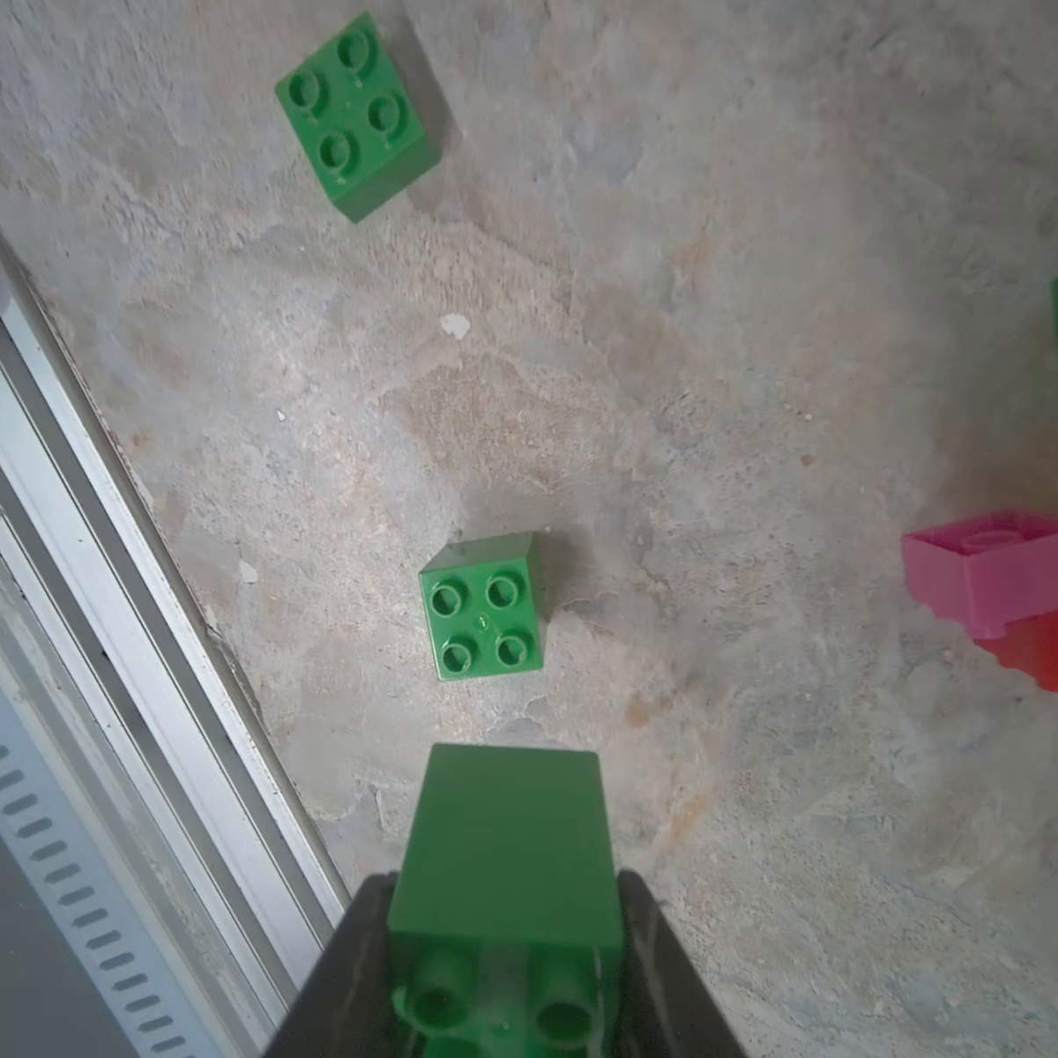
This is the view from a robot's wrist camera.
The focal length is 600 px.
Does the green brick at pixel (347, 104) measure wider than 1.6 cm across? (Y/N)
Y

